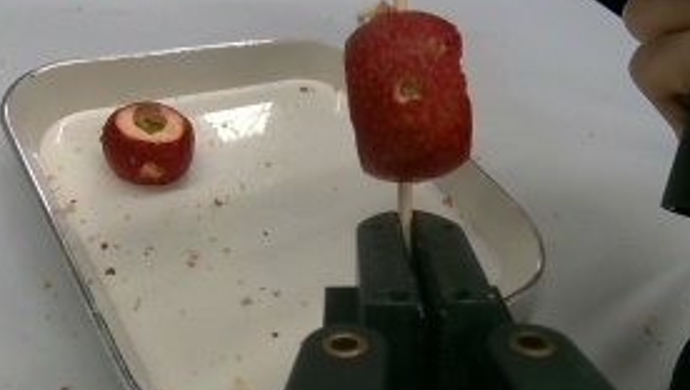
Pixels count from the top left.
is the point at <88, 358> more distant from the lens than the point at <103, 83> no
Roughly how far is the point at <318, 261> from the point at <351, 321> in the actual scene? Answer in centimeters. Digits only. 10.0
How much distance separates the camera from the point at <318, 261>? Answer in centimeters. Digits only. 18.1
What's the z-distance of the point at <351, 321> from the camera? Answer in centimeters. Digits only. 8.2
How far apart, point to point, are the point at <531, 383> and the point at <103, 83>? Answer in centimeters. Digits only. 18.9
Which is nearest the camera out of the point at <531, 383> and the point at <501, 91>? point at <531, 383>
